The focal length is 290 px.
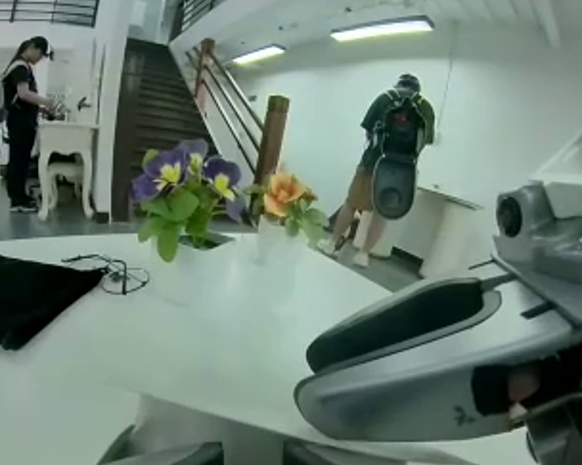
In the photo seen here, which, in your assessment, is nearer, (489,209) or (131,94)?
(131,94)

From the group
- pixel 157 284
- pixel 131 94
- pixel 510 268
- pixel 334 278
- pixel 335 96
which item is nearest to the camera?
pixel 510 268

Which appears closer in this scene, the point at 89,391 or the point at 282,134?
the point at 89,391

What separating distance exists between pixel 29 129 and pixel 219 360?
3.056m

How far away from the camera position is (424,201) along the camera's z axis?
9.479ft

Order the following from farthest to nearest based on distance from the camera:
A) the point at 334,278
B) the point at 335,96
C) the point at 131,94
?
the point at 335,96 → the point at 131,94 → the point at 334,278

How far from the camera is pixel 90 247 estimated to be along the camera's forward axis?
368mm

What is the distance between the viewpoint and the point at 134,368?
17.4 cm

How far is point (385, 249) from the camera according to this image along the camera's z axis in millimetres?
2913

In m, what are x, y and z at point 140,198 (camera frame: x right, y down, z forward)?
(-0.123, -0.033, 0.224)

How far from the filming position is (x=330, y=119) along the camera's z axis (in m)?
3.796

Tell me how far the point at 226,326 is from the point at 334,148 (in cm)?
373.0

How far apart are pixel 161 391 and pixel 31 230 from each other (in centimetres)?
239.0

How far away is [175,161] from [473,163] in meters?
3.005

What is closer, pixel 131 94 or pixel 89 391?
pixel 89 391

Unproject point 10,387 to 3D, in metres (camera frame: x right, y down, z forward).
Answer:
(-0.183, 0.092, 0.118)

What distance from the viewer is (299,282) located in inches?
16.48

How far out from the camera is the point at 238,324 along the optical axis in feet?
0.876

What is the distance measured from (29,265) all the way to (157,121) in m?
3.626

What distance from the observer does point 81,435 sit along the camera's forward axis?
109 millimetres

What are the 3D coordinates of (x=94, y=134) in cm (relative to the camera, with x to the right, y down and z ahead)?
(-153.4, -86.5, 204.9)

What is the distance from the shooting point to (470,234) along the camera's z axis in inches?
93.75

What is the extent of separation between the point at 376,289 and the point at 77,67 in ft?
15.863
